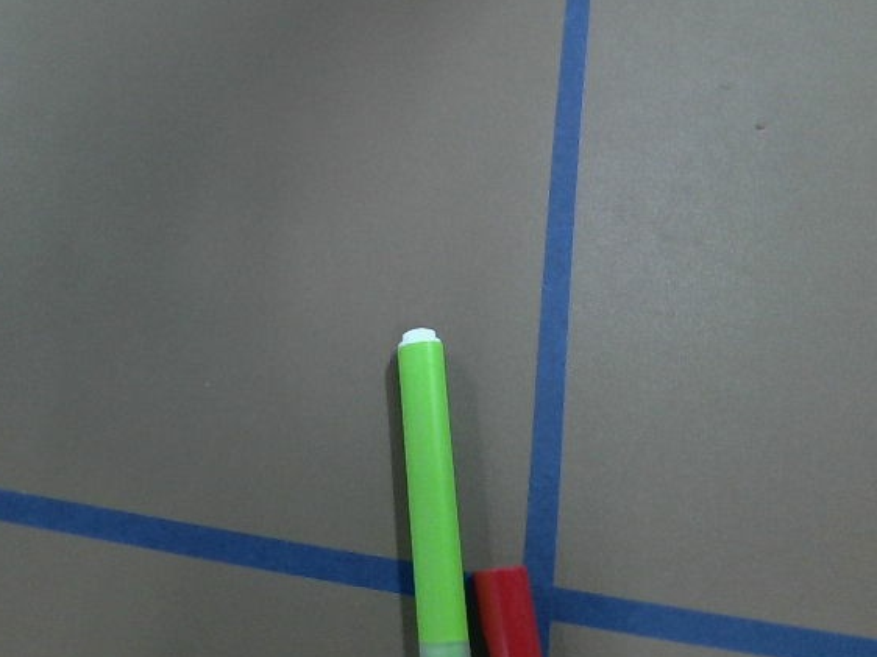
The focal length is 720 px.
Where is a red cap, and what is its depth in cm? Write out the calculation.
Location: (507, 618)
Opposite edges: (482, 629), (534, 619)
Size in the image = √((534 - 482)² + (629 - 619)²) = 53 px
True size ≈ 1.6 cm
Depth = focal length · true size / size in the image = 720 · 1.6 / 53 = 21.7 cm
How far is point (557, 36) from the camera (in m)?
0.30
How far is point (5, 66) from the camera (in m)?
0.30
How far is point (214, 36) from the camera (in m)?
0.31
